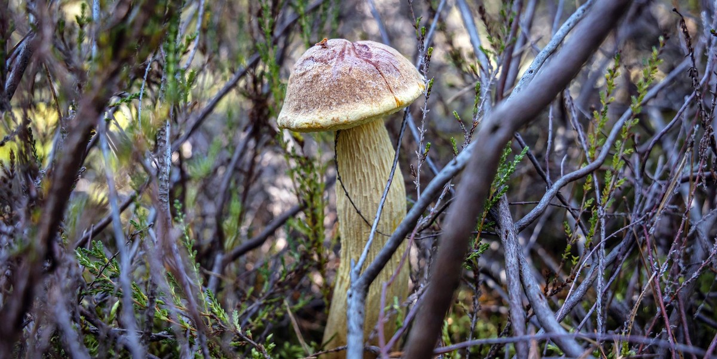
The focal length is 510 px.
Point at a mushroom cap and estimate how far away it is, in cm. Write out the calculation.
Position in the image: (347, 86)
Opposite edges: (284, 100), (417, 70)
Size in pixels = √((417 - 284)² + (100 - 70)²) = 136 px
Physical size ≈ 7.0 cm
Depth = focal length × physical size / size in pixels = 510 × 7.0 / 136 = 26.2 cm
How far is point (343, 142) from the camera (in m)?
0.290
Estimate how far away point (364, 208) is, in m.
0.300
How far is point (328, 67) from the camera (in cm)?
26.3
